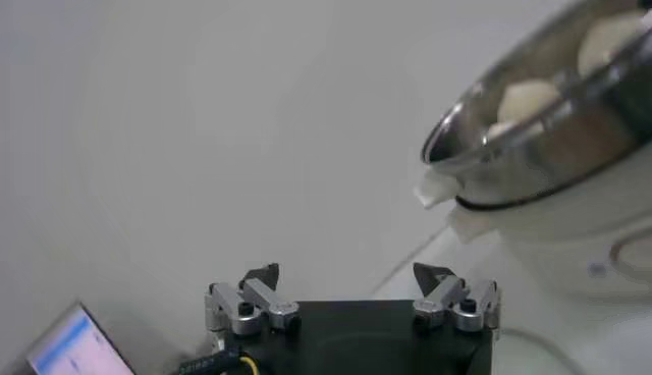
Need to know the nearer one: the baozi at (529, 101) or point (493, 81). the baozi at (529, 101)
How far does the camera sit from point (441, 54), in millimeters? 671 mm
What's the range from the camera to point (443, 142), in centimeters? 47.0 cm
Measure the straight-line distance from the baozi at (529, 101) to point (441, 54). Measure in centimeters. 31.5 cm
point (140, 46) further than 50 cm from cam yes
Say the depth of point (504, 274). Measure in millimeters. 485 mm
